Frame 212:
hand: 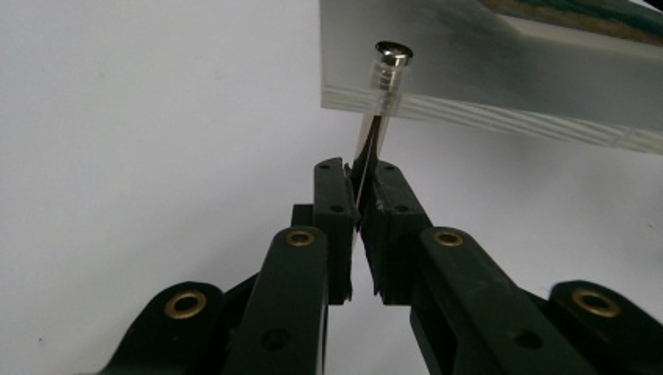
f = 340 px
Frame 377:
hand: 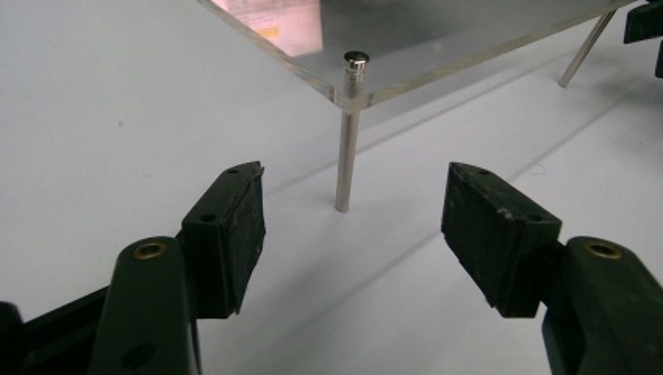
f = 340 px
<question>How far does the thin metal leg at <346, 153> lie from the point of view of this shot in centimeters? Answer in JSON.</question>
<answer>{"answer_cm": 12.7}</answer>
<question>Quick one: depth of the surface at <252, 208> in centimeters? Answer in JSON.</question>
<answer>{"answer_cm": 8.8}</answer>
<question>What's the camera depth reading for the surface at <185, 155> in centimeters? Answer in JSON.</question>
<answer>{"answer_cm": 15.3}</answer>
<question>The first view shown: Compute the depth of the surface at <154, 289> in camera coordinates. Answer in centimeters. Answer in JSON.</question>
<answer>{"answer_cm": 14.1}</answer>
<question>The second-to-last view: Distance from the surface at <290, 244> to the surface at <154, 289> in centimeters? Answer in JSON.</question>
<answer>{"answer_cm": 10.1}</answer>
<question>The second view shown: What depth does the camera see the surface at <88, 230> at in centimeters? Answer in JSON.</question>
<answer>{"answer_cm": 12.5}</answer>
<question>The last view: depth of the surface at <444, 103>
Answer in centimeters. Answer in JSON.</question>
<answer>{"answer_cm": 21.1}</answer>
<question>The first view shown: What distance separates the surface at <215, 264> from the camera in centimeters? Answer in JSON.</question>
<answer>{"answer_cm": 15.0}</answer>
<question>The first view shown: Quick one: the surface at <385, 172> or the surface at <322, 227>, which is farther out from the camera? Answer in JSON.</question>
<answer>{"answer": "surface at <385, 172>"}</answer>
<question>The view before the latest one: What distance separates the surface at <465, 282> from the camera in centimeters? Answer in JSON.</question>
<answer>{"answer_cm": 6.1}</answer>
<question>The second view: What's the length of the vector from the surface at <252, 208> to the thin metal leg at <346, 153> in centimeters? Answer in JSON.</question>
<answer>{"answer_cm": 5.0}</answer>
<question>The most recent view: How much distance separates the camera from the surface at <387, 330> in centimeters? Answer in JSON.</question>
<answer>{"answer_cm": 12.4}</answer>
